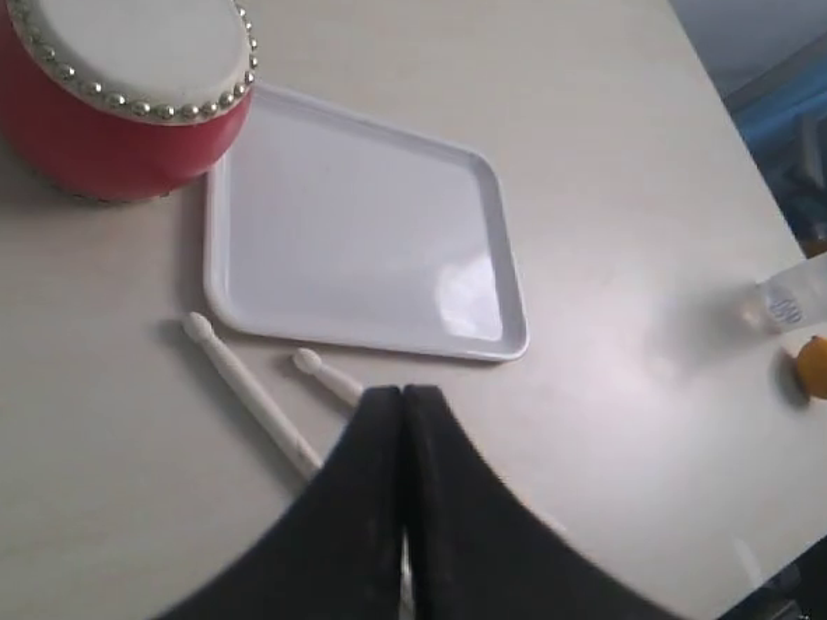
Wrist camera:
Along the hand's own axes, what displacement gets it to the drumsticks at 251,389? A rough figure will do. Left: 3 inches, then down: 6 inches, then forward: 10 inches
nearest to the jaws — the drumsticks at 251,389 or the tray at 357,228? The drumsticks
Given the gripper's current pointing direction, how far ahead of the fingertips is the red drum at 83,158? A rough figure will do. 10 inches
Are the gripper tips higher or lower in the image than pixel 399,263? Lower
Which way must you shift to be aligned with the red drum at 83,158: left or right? Left
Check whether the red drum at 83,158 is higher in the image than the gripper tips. Yes
